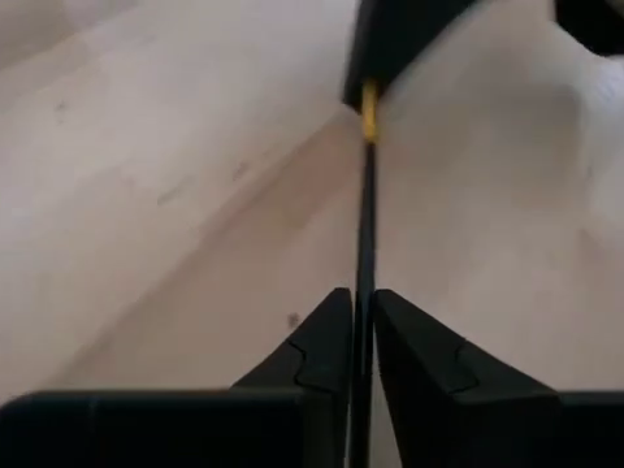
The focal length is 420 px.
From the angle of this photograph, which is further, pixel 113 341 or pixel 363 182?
pixel 363 182

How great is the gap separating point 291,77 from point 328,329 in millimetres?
122

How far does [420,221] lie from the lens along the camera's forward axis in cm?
13.7

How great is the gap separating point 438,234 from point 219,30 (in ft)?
0.428

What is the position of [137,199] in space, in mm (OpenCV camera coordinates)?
(-55, -11, 135)

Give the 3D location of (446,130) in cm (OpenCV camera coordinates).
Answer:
(5.2, -4.0, 16.0)

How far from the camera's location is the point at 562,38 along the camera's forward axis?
0.652ft

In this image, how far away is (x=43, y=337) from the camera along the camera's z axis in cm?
11.1

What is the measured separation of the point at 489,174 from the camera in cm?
15.0

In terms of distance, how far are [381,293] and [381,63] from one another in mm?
78

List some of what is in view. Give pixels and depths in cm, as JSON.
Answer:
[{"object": "gold ferrule", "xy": [368, 112], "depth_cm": 14.0}]

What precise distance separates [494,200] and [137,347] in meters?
0.121

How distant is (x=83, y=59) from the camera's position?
0.556 feet

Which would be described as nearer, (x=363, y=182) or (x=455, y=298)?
(x=455, y=298)

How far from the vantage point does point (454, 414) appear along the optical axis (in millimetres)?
56

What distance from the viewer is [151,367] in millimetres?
108

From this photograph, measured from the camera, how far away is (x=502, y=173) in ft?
0.492

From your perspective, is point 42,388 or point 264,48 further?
point 264,48
